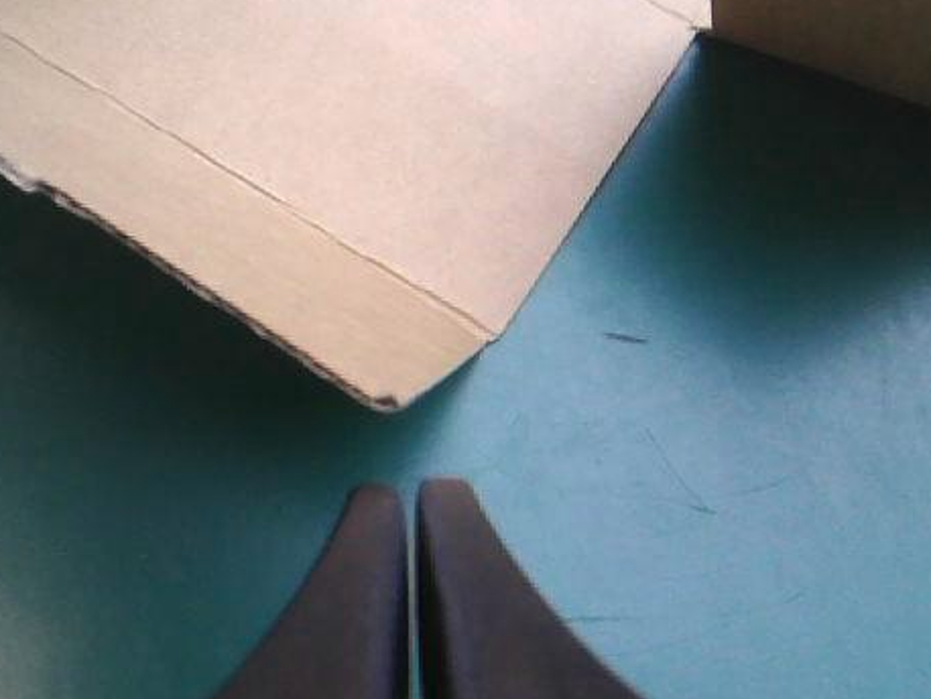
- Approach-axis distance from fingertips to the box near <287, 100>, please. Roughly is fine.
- Still 16 cm.
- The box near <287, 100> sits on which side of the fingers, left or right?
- Looks like left.
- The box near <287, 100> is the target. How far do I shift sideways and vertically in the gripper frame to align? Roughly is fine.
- It's 3 cm to the left and 3 cm up in the gripper's frame.
